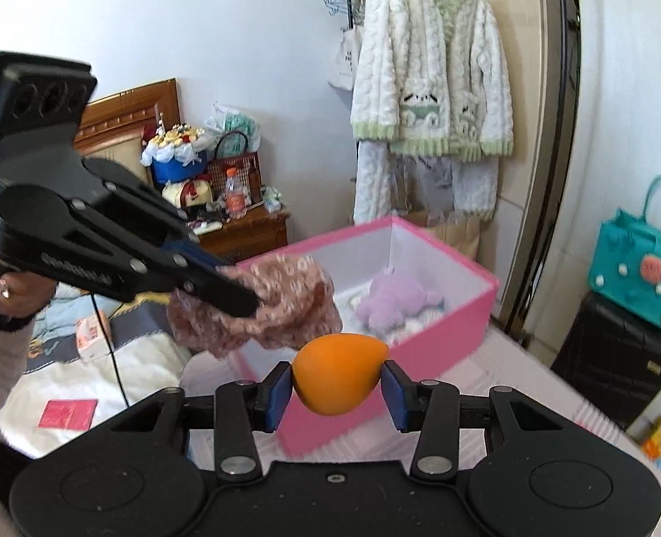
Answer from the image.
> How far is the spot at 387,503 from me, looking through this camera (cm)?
4.4
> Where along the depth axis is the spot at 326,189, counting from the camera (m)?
1.593
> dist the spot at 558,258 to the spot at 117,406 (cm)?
131.5
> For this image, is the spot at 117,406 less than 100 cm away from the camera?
yes
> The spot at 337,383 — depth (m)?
0.134
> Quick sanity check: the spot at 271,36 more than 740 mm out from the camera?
yes
